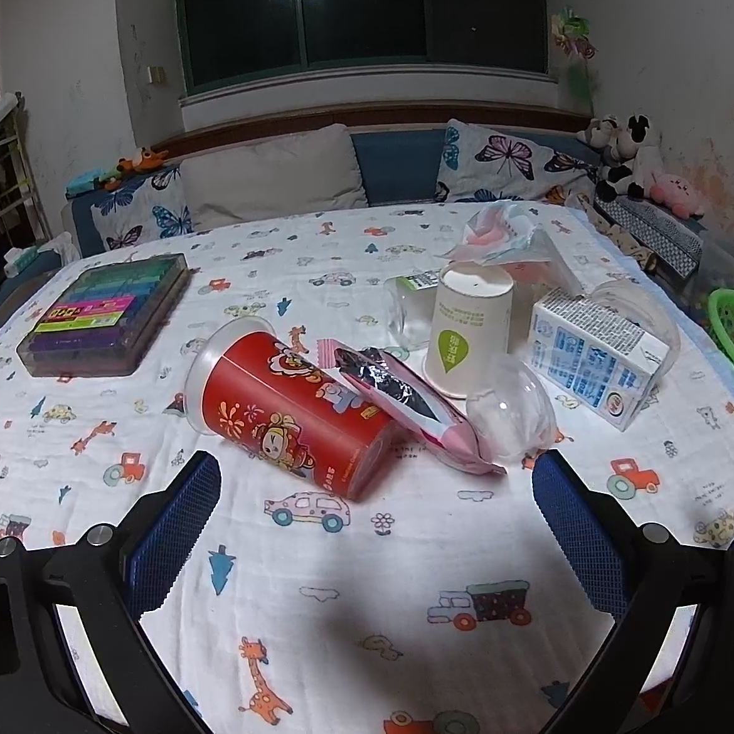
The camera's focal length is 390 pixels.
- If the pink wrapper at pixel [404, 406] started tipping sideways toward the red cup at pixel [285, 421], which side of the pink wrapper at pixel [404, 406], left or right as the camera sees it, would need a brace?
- Left.
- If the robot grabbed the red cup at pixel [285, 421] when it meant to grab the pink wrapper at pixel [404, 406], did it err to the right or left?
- Left.
